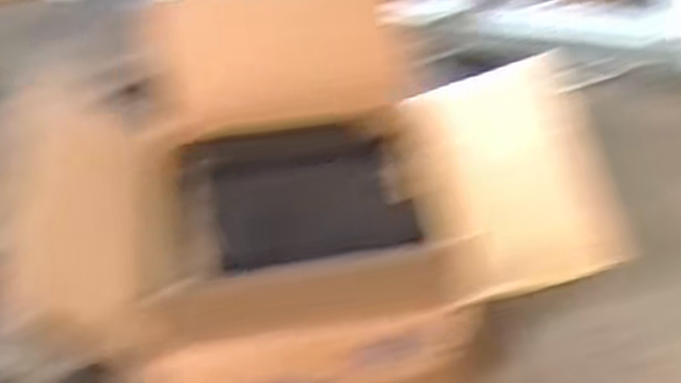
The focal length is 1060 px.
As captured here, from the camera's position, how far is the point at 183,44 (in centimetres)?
116.6

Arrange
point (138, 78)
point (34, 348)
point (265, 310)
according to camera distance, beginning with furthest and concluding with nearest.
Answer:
point (138, 78) → point (34, 348) → point (265, 310)

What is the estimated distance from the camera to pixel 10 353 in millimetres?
1052

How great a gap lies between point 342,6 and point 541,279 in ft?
1.518

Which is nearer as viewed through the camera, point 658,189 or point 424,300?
point 424,300

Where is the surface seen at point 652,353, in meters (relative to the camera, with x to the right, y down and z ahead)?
(0.331, 0.172, 1.104)

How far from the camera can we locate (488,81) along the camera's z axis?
3.497 ft

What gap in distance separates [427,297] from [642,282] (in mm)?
402

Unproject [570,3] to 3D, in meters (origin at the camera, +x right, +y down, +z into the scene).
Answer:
(0.280, -0.228, 1.260)

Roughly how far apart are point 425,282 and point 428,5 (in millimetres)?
441

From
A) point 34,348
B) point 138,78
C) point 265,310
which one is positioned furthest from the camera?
point 138,78

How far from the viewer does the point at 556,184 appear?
3.178 feet

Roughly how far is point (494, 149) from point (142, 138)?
1.241 ft

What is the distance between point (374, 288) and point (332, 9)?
427mm

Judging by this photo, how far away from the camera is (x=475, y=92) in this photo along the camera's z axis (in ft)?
3.484

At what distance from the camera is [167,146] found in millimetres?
1135

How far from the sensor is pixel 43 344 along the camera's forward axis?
3.466 feet

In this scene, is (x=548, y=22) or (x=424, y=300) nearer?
(x=424, y=300)

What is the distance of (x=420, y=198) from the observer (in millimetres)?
1038

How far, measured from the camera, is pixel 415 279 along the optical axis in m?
0.914

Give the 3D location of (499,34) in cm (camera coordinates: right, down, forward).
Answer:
(18.6, -18.4, 122.2)

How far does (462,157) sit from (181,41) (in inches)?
13.65
